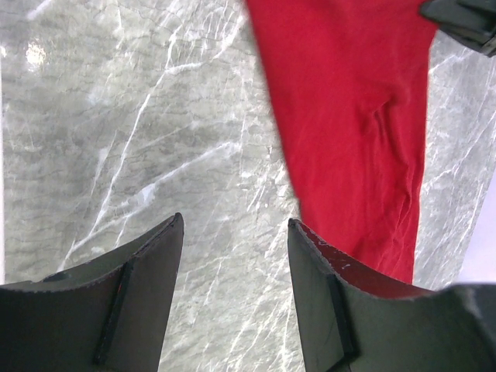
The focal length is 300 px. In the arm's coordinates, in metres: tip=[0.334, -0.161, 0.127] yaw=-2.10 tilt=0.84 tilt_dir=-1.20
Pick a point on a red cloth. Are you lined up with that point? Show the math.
Red cloth: pixel (345, 61)
Where the gripper would land, going straight down: (158, 179)
Error right in the picture ≈ 0.189 m
Error up in the picture ≈ 0.101 m
Picture right, in the arm's axes = (cos(yaw), sin(yaw)) = (cos(-2.10), sin(-2.10)) = (-0.505, -0.863)
Picture up, in the arm's axes = (-sin(yaw), cos(yaw)) = (0.863, -0.505)
Move = error right × picture right + error up × picture up = 0.189 × (-0.505, -0.863) + 0.101 × (0.863, -0.505) = (-0.008, -0.214) m
Goal = tip + move = (0.334, -0.161) + (-0.008, -0.214) = (0.326, -0.375) m
Length of the move = √((-0.008)² + (-0.214)²) = 0.214 m
Lined up (within 0.02 m)? 0.214 ≥ 0.02, so no
